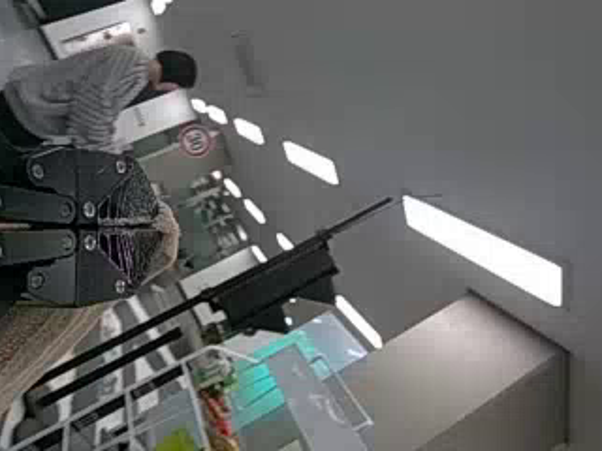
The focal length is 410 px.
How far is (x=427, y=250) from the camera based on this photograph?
10.460 feet

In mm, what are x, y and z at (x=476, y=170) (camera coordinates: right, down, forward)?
(993, -314, 2307)

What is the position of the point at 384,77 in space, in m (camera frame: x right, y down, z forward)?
(0.562, -0.994, 2.741)

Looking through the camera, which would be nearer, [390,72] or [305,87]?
[390,72]

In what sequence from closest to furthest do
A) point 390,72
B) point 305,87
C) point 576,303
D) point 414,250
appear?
point 576,303 → point 390,72 → point 414,250 → point 305,87

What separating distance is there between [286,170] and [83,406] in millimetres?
3790

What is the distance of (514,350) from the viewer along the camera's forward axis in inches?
90.27

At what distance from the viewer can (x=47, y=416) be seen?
235.7 cm

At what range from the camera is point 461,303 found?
2.73 metres

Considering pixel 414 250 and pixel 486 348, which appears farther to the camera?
pixel 414 250

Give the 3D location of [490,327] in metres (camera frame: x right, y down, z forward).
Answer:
(1.149, 0.623, 2.483)

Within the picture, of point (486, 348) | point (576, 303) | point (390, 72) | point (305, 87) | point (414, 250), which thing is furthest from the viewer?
point (305, 87)

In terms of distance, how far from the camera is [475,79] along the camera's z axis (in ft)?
6.74

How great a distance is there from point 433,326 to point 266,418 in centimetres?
119.7

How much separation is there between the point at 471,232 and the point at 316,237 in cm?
93.4

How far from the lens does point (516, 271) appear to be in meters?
2.26

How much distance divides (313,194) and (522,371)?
3368mm

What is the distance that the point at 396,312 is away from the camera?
171.16 inches

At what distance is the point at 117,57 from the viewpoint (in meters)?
1.95

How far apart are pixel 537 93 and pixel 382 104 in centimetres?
125.8

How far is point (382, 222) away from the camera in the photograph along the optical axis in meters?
3.71

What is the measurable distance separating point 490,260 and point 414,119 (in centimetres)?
99.7

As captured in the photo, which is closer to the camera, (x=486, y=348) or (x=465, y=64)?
(x=465, y=64)
